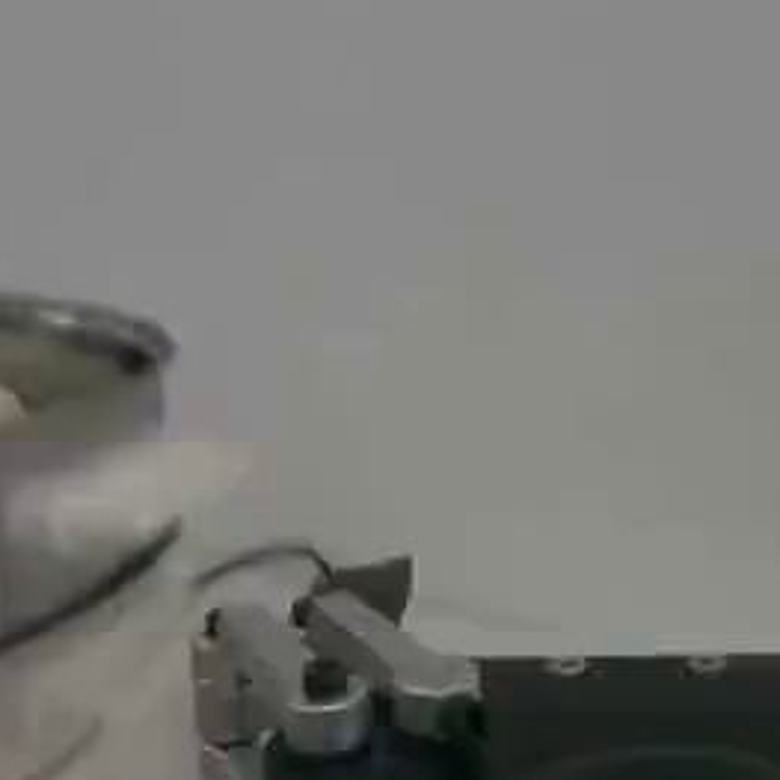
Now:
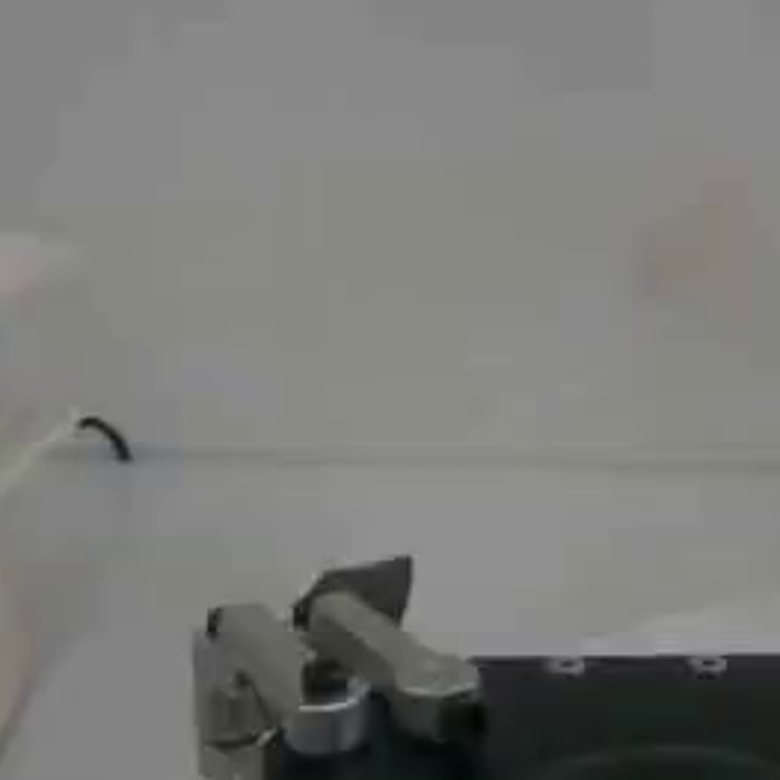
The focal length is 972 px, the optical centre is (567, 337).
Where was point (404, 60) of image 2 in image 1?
[630, 241]
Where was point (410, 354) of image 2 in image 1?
[608, 531]
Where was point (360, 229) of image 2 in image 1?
[570, 401]
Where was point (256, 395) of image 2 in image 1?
[456, 547]
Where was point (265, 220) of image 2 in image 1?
[482, 381]
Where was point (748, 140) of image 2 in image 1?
out of view
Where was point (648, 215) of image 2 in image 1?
out of view
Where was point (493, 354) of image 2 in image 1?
[692, 545]
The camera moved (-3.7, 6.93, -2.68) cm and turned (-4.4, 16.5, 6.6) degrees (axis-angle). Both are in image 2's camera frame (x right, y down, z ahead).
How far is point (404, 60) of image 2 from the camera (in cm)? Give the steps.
Match in image 1: (630, 241)
Lens distortion: small
Corrected for the turn = (630, 241) rotated by (4.4, -16.5, -6.6) degrees = (329, 171)
Parallax in y = 171 - 60 = 111 px
Pixels from centre = 171 - 337 = -166 px
Depth = (focal length * move down - pixels from centre * move ahead) / parallax = (972 * 6.93 - (-166) * (-2.68)) / 111 = (6735.96 - 444.88) / 111 = 6291.08 / 111 = 56.7 cm
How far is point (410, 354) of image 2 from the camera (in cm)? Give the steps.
Match in image 1: (608, 531)
Lens distortion: small
Corrected for the turn = (608, 531) rotated by (4.4, -16.5, -6.6) degrees = (343, 469)
Parallax in y = 469 - 354 = 115 px
Pixels from centre = 469 - 337 = 132 px
Depth = (focal length * move down - pixels from centre * move ahead) / parallax = (972 * 6.93 - 132 * (-2.68)) / 115 = (6735.96 - (-353.76)) / 115 = 7089.72 / 115 = 61.6 cm
